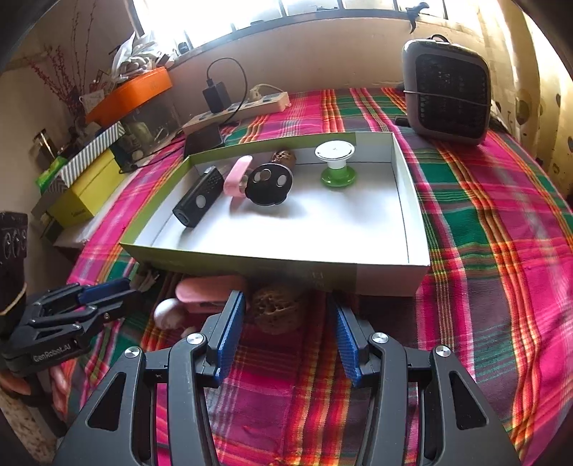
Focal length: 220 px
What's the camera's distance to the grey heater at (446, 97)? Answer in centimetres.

15.8 cm.

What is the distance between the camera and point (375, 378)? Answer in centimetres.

6.3 cm.

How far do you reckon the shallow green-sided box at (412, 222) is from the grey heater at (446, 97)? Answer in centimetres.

18.4 cm.

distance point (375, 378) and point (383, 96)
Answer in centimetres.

48.5 cm.

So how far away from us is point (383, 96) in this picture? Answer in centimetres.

35.2 cm.

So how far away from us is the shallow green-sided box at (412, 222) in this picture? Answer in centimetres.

12.5 cm.

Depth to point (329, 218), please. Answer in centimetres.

16.9 cm.

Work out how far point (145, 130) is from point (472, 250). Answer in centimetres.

67.2 cm.

